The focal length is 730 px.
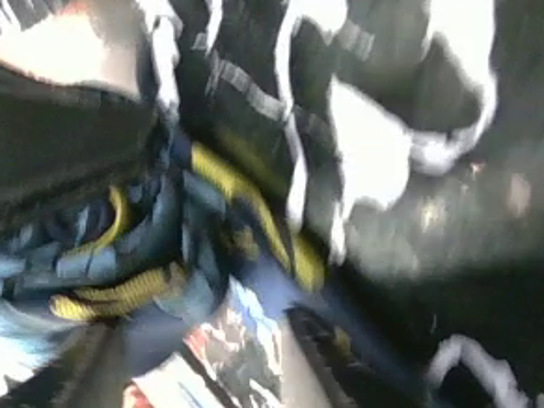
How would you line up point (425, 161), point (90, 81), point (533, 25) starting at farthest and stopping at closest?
point (90, 81), point (425, 161), point (533, 25)

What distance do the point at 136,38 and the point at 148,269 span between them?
0.142 ft

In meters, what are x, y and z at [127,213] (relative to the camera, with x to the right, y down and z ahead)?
(-0.028, 0.002, 0.141)

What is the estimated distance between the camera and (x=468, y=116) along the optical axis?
0.073 metres

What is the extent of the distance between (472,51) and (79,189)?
0.089m

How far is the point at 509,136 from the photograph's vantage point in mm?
70

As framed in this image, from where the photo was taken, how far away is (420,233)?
9.5cm

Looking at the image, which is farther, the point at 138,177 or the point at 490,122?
the point at 138,177

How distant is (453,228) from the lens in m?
0.089

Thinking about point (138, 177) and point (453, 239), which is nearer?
point (453, 239)

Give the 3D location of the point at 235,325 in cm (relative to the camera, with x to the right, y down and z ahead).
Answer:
(-1.1, 3.7, 22.2)

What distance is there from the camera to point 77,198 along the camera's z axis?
0.450ft

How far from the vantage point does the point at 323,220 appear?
0.388ft

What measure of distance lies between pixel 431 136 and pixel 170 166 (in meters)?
0.076

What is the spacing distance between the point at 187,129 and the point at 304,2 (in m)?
0.064

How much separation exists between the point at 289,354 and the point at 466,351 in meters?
0.033

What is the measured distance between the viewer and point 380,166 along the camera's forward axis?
0.093 m

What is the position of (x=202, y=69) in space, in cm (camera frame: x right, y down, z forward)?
(-1.2, -2.2, 11.9)

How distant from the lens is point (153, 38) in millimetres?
127

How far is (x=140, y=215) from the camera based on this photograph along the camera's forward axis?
5.61 inches

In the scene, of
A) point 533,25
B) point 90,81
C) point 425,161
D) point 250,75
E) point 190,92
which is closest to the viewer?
point 533,25

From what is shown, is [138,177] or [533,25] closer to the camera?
[533,25]

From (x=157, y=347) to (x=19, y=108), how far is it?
5.6cm
